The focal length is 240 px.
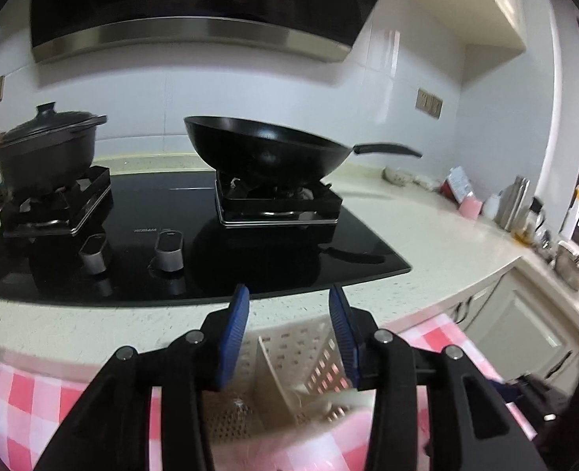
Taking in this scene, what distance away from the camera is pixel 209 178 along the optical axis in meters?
0.558

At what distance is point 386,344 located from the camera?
0.235ft

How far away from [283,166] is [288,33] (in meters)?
0.427

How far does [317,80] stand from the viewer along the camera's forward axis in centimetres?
64.0

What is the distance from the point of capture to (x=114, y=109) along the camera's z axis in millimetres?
478

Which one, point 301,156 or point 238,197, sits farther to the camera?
point 238,197

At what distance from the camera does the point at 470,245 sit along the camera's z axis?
1.621 ft

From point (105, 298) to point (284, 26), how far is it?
648 mm

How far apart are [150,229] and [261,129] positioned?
33.5 cm

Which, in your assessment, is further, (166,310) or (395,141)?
(395,141)

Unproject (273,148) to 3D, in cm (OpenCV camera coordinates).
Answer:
(-2.0, -11.0, 29.3)

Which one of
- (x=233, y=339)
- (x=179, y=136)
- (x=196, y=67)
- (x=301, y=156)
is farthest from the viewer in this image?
(x=179, y=136)

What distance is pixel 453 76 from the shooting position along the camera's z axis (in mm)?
760

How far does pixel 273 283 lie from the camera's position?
28.5 cm

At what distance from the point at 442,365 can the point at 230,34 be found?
26.50 inches

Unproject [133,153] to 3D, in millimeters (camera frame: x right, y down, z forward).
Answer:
(-450, -235, 569)

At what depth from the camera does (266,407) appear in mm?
165

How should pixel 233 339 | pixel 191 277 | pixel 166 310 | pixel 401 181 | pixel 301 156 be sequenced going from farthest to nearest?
pixel 401 181, pixel 301 156, pixel 191 277, pixel 166 310, pixel 233 339

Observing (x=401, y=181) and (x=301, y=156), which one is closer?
(x=301, y=156)

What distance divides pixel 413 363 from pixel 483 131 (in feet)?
3.948

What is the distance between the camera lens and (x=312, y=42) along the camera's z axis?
1.595 ft

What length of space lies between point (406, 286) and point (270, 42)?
62.3 centimetres

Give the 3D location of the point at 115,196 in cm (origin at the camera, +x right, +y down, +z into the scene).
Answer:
(-36.1, -7.9, 40.8)
